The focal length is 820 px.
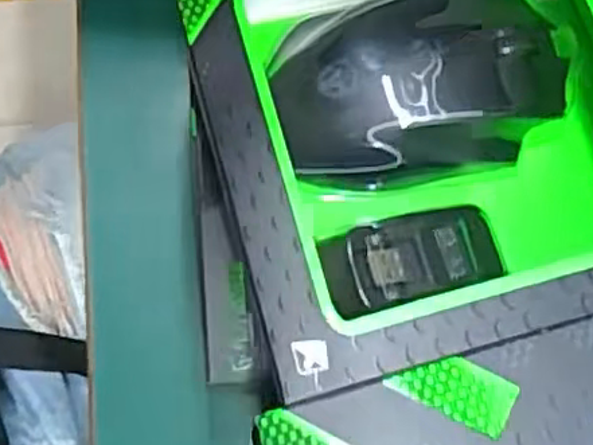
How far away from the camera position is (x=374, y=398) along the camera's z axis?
0.25 meters

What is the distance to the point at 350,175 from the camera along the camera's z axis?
30.5 cm

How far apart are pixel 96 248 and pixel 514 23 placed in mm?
222

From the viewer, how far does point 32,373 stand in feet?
1.66

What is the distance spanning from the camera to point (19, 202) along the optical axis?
54.2 cm

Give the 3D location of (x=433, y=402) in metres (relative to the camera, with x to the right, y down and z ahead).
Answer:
(0.041, 0.053, 0.248)

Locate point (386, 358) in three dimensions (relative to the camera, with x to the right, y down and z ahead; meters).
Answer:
(0.027, 0.041, 0.254)

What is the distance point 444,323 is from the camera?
10.09 inches

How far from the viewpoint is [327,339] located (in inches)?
10.02

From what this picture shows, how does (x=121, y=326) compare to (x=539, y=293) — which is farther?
(x=121, y=326)

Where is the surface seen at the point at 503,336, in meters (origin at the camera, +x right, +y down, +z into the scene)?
(0.064, 0.035, 0.256)

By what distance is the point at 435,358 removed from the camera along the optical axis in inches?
10.04

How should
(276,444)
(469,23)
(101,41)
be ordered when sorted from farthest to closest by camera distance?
(101,41)
(469,23)
(276,444)

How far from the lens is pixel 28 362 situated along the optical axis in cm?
50.1

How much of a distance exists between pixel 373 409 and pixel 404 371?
0.049 ft

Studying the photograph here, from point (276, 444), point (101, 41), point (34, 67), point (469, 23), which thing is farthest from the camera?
point (34, 67)

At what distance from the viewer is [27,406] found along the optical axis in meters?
0.50

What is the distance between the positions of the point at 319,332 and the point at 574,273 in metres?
0.08

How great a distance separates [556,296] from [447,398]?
0.157 feet

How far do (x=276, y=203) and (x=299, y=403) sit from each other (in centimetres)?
6.3

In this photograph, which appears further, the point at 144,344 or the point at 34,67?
the point at 34,67

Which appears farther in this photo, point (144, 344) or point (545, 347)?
point (144, 344)

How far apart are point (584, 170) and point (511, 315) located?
4.06 inches
